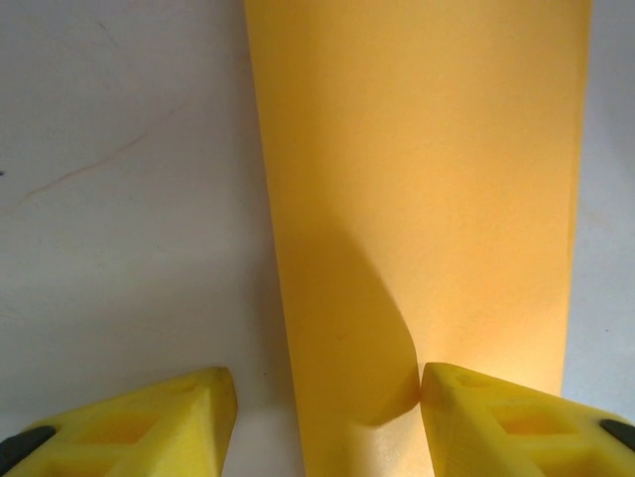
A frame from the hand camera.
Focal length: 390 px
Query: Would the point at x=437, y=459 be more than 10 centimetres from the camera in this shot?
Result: no
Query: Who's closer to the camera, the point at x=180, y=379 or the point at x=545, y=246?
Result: the point at x=180, y=379
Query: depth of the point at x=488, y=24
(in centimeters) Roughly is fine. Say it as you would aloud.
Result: eight centimetres
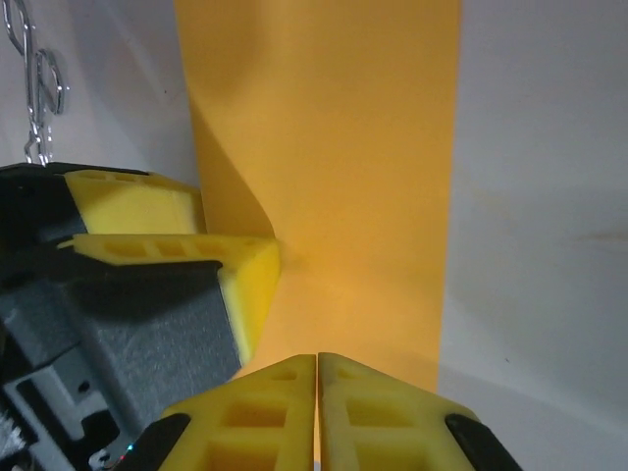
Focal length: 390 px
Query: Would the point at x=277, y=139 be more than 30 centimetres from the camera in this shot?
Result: no
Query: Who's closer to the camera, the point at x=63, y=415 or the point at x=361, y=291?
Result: the point at x=63, y=415
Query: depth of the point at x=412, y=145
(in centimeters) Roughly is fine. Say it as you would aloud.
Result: ten centimetres
